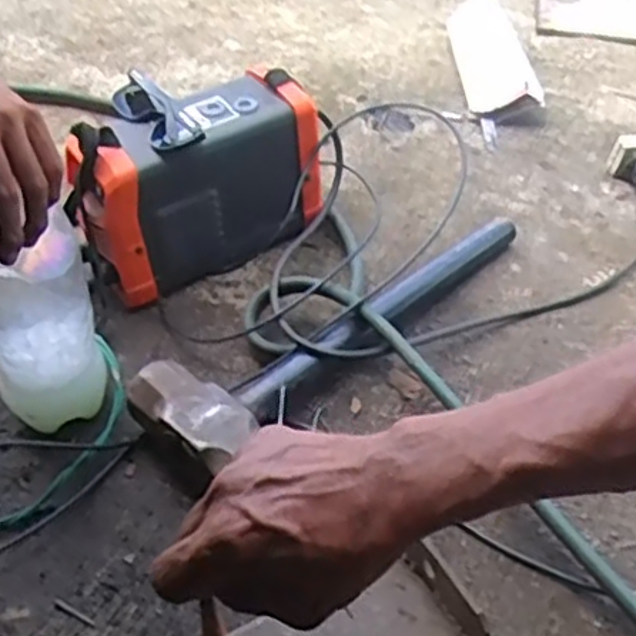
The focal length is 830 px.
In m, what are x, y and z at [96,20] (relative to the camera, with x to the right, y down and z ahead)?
(-0.334, -0.448, 1.278)

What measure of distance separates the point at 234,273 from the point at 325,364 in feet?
0.62

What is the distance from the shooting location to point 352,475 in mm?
379

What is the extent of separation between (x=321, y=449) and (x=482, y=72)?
0.89 m

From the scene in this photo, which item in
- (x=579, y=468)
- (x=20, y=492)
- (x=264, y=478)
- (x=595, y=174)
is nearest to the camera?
(x=579, y=468)

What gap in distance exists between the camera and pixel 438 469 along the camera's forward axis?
0.37m

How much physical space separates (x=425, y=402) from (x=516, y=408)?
384 mm

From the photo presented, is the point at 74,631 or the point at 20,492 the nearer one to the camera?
the point at 74,631

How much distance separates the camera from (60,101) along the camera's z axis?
1084 mm

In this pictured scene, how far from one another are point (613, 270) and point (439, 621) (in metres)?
0.48

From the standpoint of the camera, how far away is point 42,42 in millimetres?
1228

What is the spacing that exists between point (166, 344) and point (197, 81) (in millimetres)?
500

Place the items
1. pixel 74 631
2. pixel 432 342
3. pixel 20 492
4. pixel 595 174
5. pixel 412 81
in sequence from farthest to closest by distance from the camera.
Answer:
pixel 412 81 → pixel 595 174 → pixel 432 342 → pixel 20 492 → pixel 74 631

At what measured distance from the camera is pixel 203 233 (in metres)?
0.84

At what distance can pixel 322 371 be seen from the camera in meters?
0.75

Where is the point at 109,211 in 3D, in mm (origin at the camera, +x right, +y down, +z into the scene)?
(-193, -98, 777)

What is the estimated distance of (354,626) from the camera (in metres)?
0.52

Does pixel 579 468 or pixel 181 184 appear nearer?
pixel 579 468

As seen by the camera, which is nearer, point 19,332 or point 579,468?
point 579,468

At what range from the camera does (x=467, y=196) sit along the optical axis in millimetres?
959

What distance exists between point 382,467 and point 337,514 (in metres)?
0.03

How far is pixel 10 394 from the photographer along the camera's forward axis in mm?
701

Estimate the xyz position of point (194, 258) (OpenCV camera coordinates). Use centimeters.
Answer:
(-12.5, -6.0, 85.0)
